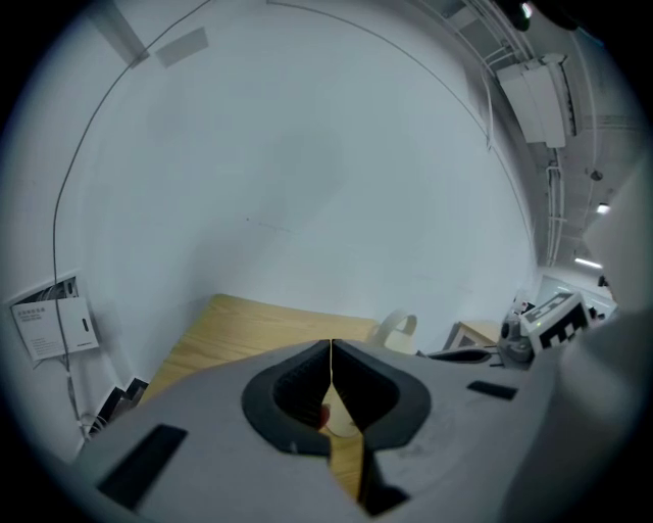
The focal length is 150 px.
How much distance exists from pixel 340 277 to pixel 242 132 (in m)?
0.545

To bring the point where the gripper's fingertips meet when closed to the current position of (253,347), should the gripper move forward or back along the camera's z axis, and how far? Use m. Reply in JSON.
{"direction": "forward", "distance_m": 0.164}

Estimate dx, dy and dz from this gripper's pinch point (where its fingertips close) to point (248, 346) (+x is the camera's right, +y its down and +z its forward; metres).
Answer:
(-0.169, 0.119, 0.160)

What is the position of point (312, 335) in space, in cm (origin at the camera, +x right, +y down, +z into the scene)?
(-4.0, 19.4, 38.2)

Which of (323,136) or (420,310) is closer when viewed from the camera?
(323,136)

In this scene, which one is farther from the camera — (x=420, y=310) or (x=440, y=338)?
(x=440, y=338)

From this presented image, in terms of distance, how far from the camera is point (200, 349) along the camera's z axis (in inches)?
8.27

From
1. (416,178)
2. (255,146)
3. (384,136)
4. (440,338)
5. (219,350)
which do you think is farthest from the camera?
(440,338)

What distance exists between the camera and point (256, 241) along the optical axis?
1.366 feet

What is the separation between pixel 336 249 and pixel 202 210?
1.368ft

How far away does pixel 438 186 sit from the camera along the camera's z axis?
546 mm

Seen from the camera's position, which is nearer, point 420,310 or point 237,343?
point 237,343

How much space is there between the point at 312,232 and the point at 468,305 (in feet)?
3.857

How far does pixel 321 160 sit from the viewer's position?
41.4cm

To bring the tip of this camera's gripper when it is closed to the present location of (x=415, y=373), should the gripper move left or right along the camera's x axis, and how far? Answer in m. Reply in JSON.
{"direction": "right", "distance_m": 0.030}

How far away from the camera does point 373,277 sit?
0.546 m

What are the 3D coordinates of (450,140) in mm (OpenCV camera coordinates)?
(610, -606, 520)

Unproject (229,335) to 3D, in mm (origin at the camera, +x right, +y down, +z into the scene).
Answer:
(-210, 157, 277)

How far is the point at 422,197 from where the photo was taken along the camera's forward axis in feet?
1.755

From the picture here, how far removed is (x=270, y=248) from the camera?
0.432m

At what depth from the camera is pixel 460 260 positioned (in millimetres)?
691

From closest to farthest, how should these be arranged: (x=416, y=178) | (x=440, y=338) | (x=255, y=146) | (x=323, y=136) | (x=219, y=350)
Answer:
(x=219, y=350) → (x=255, y=146) → (x=323, y=136) → (x=416, y=178) → (x=440, y=338)

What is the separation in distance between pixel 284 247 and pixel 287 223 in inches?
2.84

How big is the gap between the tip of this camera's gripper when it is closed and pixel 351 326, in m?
0.418

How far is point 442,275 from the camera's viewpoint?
0.663m

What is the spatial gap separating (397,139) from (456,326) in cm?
116.7

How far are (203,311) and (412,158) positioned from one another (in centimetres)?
84.4
